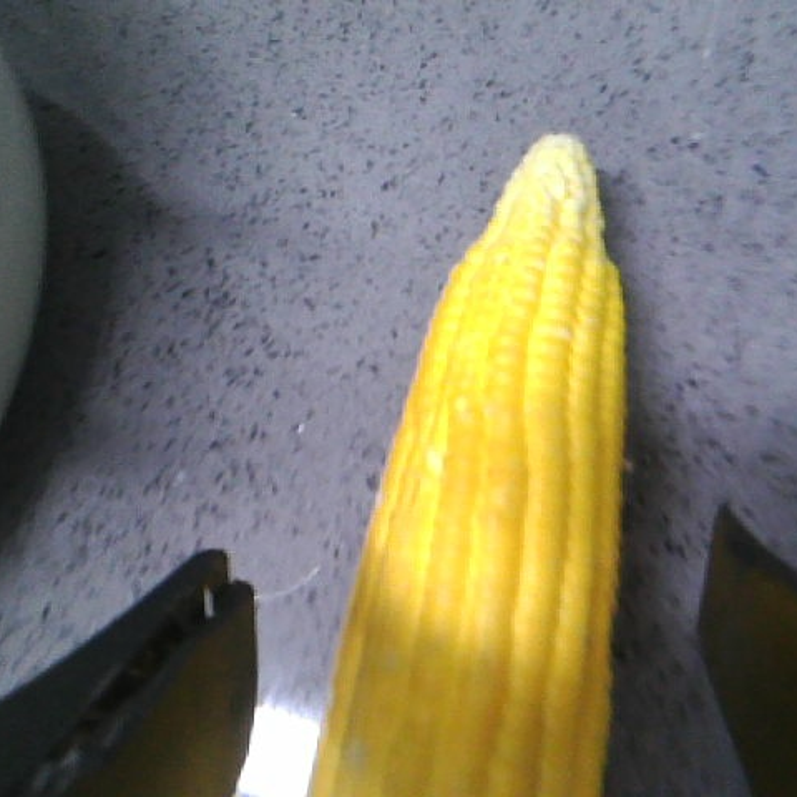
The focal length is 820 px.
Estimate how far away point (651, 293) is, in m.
0.201
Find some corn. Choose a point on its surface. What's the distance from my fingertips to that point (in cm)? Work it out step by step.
Where the fingertips would meet: pixel (477, 603), depth ≈ 11.7 cm
Corn: pixel (505, 498), depth ≈ 14.5 cm
Forward = object depth - fingertip depth = 14.5 - 11.7 = 2.8 cm
Right of the fingertips ≈ 0.6 cm
Down from the fingertips ≈ -1.1 cm
Distance = √(forward² + right² + down²) = √(2.8² + 0.6² + (-1.1)²) = 3.1 cm
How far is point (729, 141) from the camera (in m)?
0.211
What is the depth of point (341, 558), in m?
0.192
